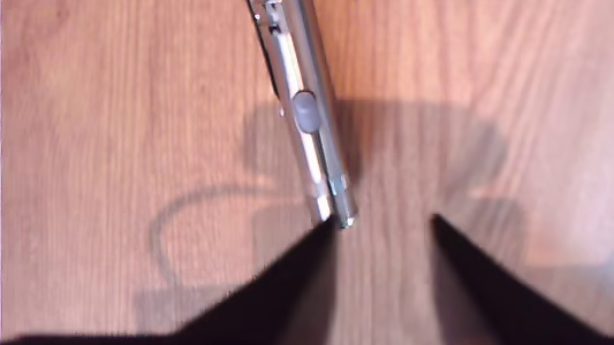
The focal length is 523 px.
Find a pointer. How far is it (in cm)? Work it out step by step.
Pixel: (290, 54)
Endpoints: (267, 68), (325, 55)
Size in pixels = sqrt((325 - 267)^2 + (68 - 55)^2) = 59 px
Physical size ≈ 1.9 cm
Depth = focal length * physical size / size in pixels = 523 * 1.9 / 59 = 16.8 cm
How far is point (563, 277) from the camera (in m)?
0.231
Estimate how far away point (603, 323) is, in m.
0.244
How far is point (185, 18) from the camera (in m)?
0.168
